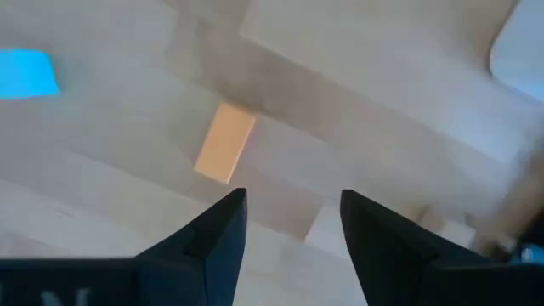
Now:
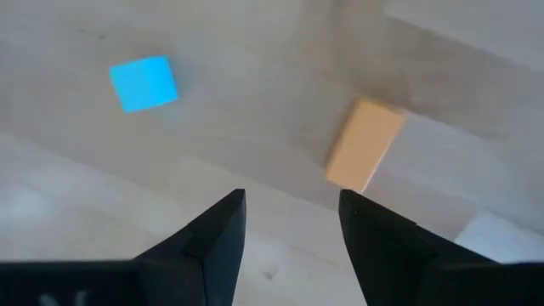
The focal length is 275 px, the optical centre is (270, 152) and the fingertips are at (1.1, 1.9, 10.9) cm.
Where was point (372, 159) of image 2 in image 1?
[231, 153]
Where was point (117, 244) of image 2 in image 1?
out of view
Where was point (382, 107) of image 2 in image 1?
[239, 110]
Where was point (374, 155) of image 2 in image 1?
[232, 150]
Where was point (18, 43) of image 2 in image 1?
out of view
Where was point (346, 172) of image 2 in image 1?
[212, 166]
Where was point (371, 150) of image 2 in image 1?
[229, 145]
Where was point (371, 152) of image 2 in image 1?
[229, 147]
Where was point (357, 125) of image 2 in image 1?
[217, 123]
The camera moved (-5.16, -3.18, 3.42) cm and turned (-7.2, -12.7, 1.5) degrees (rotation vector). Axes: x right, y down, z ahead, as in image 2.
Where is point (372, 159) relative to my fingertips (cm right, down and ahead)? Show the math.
Same point in image 1: (231, 153)
Lens distortion: small
With the camera's turn undone = (231, 153) rotated by (7.2, 12.7, -1.5) degrees = (292, 118)
Parallax in x = 292 - 372 = -80 px
Pixels from centre = 292 - 270 = 22 px
Depth = (focal length * move right - pixels from centre * move ahead) / parallax = (275 * (-5.16) - 22 * 3.42) / (-80) = (-1419 - 75.24) / (-80) = -1494.24 / (-80) = 18.7 cm
Right of the camera = (x - centre x) * depth / focal length = (372 - 270) * 18.7 / 275 = 6.9 cm
Down from the camera = (y - centre y) * depth / focal length = (159 - 152) * 18.7 / 275 = 0.5 cm
Offset = (right, down, depth) - fingertips = (6.9, 0.5, 18.7) - (1.1, 1.9, 10.9) = (5.8, -1.4, 7.8) cm
Would the fingertips close on that exact spot? no
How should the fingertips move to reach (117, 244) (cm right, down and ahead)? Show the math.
Same point in image 1: out of view, so can't triangulate
Depth by eye ~ 28.7 cm
Right of the camera ~ -16.1 cm
Down from the camera ~ 9.7 cm
Offset = (right, down, depth) - fingertips = (-16.1, 9.7, 28.7) - (1.1, 1.9, 10.9) = (-17.2, 7.8, 17.8) cm
Would the fingertips close on that exact spot? no
